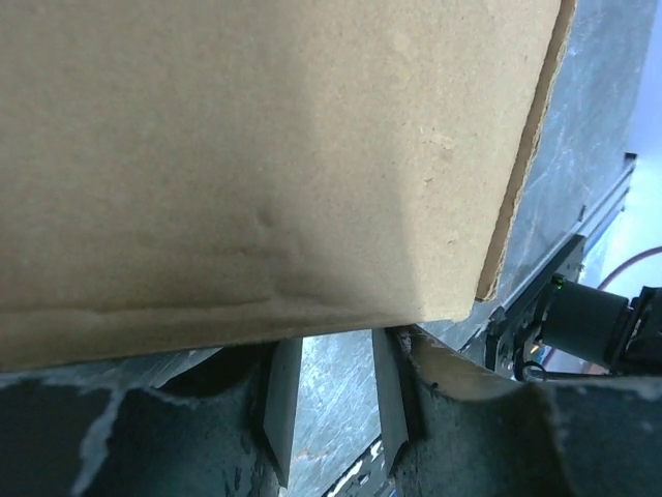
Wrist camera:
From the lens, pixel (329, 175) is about 8.4 centimetres away.
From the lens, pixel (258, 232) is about 8.0 centimetres away.
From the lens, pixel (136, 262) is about 6.9 centimetres away.
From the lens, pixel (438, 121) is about 9.6 centimetres away.
